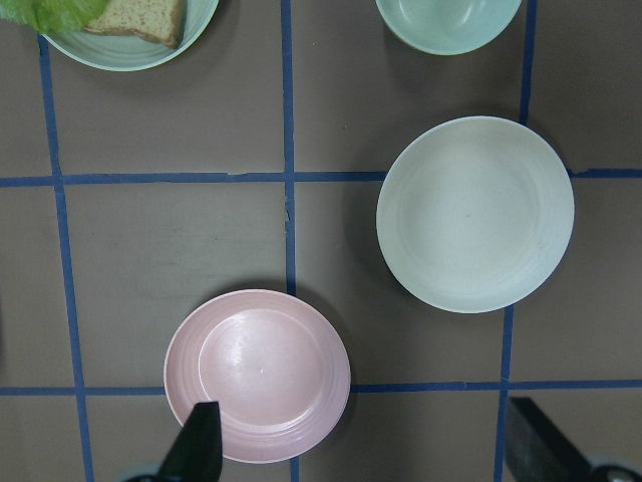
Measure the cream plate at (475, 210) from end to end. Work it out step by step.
Real size ~ 20.0 cm
Opposite edges: (377, 214), (573, 214)
Apparent size = 573 - 377 = 196 px
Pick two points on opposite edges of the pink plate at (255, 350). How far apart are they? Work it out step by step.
Real size ~ 20.5 cm
Opposite edges: (186, 320), (331, 429)
Apparent size = sqrt((331 - 186)**2 + (429 - 320)**2) = 181 px
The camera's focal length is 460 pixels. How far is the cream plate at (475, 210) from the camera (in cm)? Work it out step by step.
Depth = focal length * real size / apparent size = 460 * 20.0 / 196 = 46.9 cm
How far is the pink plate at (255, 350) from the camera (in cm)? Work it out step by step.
Depth = focal length * real size / apparent size = 460 * 20.5 / 181 = 52.1 cm
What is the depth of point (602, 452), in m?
0.556
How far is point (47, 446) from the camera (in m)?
0.551
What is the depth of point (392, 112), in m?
0.481
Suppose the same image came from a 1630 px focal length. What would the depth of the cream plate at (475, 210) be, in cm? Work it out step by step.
Depth = focal length * real size / apparent size = 1630 * 20.0 / 196 = 166.3 cm
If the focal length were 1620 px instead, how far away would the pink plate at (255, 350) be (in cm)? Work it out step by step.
Depth = focal length * real size / apparent size = 1620 * 20.5 / 181 = 183.5 cm
